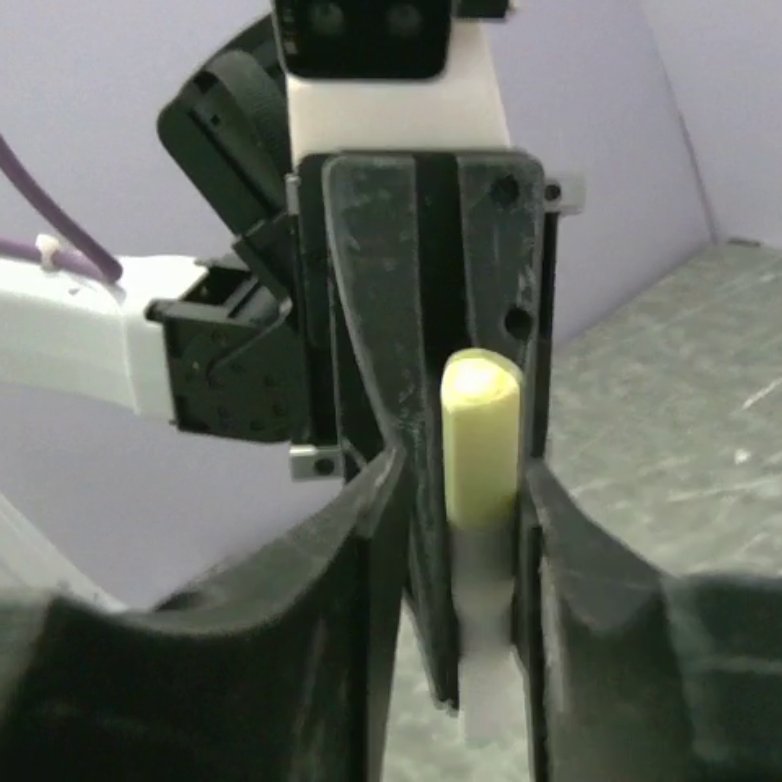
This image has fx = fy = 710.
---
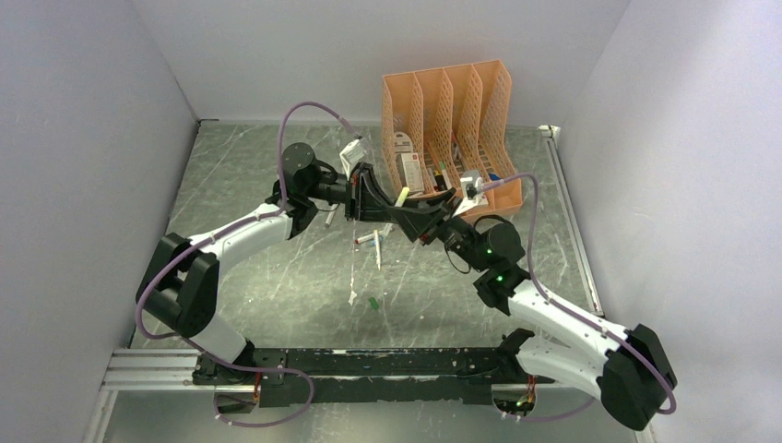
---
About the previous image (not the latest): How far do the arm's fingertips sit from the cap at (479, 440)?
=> ~27 mm
